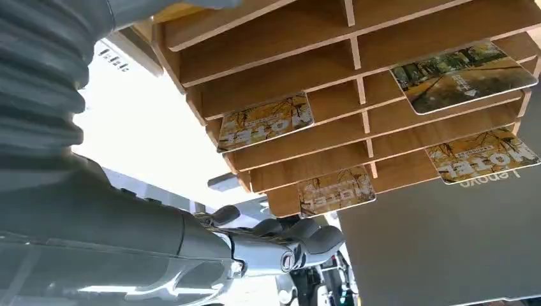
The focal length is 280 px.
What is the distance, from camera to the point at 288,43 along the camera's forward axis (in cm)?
15.7

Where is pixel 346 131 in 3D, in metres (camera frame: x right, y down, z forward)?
(0.056, -0.017, 0.205)

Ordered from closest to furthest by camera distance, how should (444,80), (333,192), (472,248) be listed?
1. (444,80)
2. (333,192)
3. (472,248)

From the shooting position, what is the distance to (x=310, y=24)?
15.9 centimetres

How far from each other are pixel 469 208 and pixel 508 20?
0.230m

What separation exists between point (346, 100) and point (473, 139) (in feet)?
0.330

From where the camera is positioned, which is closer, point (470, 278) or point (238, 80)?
point (238, 80)

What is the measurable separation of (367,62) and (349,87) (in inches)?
1.11

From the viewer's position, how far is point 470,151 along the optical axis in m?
0.194

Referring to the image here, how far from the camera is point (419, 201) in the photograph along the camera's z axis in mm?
334

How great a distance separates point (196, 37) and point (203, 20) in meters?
0.011

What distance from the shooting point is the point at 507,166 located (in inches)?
6.93

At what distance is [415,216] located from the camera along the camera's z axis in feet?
1.066

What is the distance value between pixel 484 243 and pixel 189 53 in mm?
340

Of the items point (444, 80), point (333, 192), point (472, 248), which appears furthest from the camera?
point (472, 248)

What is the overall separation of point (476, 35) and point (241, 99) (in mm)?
143

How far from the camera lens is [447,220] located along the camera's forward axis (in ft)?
1.026

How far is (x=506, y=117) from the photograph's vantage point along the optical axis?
19.5 centimetres

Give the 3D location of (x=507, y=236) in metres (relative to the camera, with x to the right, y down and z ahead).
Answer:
(0.248, 0.086, 0.287)

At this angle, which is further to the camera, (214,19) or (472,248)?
(472,248)

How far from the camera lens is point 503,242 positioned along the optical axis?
285 mm

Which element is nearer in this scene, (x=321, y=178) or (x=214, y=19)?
(x=214, y=19)

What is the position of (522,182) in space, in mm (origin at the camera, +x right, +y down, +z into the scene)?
(288, 32, 313)
